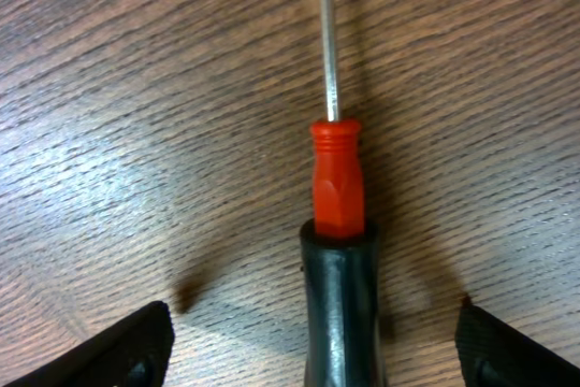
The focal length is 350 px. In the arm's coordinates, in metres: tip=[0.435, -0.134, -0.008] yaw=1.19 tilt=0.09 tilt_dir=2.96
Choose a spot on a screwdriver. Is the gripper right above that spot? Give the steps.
Screwdriver: at (339, 237)
Spot straight below the gripper: (312, 320)
Error right in the picture: about 0.006 m
Error up in the picture: about 0.031 m
Picture right, in the arm's axes = (cos(yaw), sin(yaw)) = (cos(1.19), sin(1.19)) = (0.372, 0.928)
Picture up, in the arm's axes = (-sin(yaw), cos(yaw)) = (-0.928, 0.372)
Move = error right * picture right + error up * picture up = 0.006 * (0.372, 0.928) + 0.031 * (-0.928, 0.372) = (-0.027, 0.017) m
Target = tip + move = (0.435, -0.134) + (-0.027, 0.017) = (0.408, -0.117) m
Distance to move = sqrt((-0.027)^2 + 0.017^2) = 0.032 m
Lined up (within 0.02 m)? 0.032 >= 0.02, so no
